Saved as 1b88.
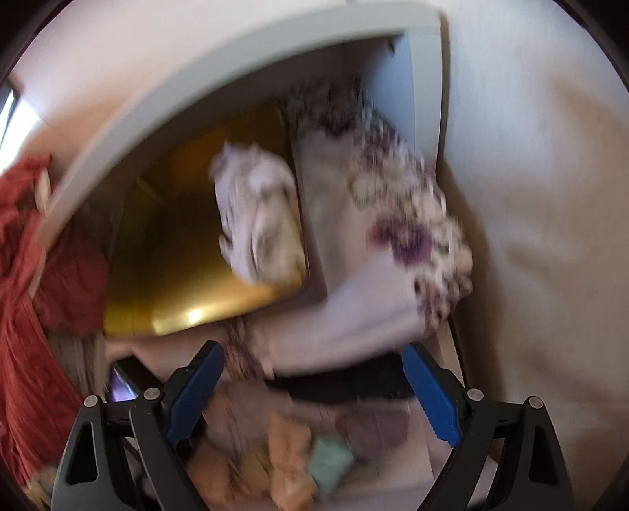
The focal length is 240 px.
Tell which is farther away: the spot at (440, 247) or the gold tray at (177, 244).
the gold tray at (177, 244)
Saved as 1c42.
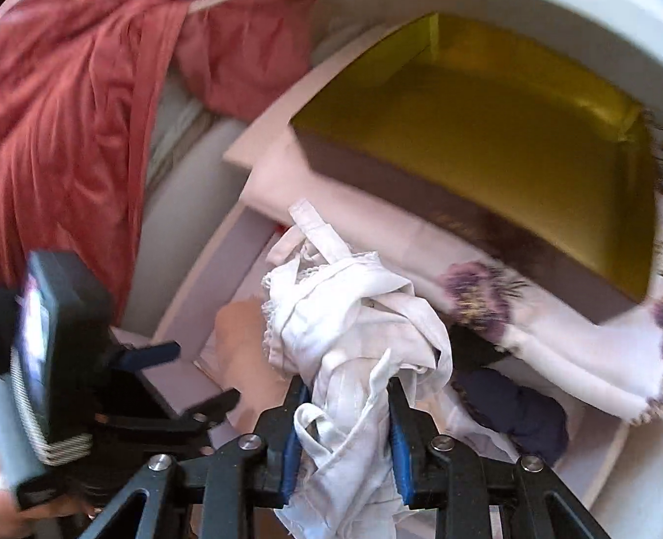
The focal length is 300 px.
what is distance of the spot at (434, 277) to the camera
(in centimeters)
20.1 centimetres
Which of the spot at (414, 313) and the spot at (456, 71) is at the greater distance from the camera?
the spot at (456, 71)
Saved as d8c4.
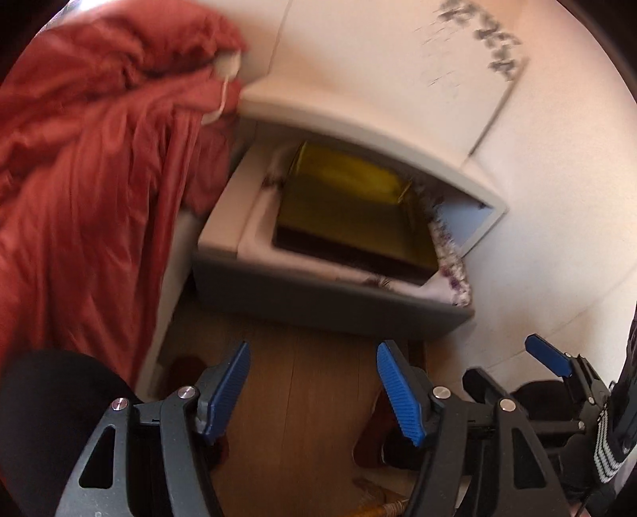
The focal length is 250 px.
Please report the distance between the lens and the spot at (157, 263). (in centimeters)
26.6 centimetres
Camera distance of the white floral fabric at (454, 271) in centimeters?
49.4 centimetres
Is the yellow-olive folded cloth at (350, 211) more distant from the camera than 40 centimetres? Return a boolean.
true
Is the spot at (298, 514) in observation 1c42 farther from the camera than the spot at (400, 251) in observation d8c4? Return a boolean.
false
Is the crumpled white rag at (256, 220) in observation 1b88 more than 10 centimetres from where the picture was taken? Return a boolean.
true
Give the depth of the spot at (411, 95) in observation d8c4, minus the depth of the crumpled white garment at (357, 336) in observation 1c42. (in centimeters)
34.7 centimetres
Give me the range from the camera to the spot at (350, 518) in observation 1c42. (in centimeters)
7.8 centimetres
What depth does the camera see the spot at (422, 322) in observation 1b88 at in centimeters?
18.5 centimetres
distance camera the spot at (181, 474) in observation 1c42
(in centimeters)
6.0 centimetres
